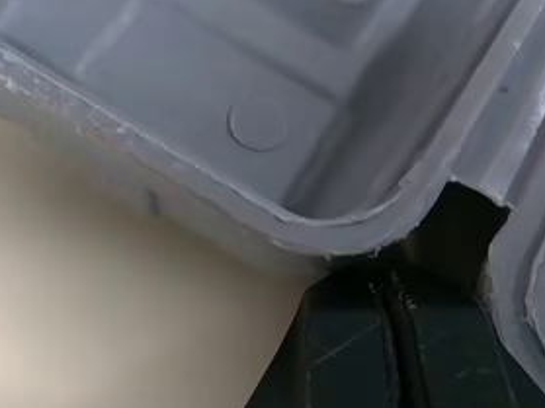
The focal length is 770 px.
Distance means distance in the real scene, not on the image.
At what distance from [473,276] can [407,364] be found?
0.053 ft

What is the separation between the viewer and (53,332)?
0.316 feet

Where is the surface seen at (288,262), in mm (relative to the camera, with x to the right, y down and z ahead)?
(2, 6, 80)

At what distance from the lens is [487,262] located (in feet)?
0.261

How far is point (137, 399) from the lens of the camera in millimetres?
93

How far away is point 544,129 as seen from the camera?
89mm

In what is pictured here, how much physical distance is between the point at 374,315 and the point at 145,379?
35mm

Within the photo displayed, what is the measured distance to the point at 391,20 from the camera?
109 mm

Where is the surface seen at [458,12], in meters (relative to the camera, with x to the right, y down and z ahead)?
(0.026, -0.027, 0.109)

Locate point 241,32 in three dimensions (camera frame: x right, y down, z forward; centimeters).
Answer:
(-0.4, -2.4, 10.7)

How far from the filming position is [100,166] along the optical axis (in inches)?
3.40

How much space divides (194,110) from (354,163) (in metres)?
0.022

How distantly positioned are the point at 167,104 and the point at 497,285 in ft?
0.155

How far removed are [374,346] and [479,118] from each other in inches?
1.24

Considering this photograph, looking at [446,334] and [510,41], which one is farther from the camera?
[510,41]

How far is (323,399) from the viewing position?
6.3 centimetres

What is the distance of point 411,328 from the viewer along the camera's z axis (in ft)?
0.233

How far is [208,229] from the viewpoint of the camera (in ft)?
0.275
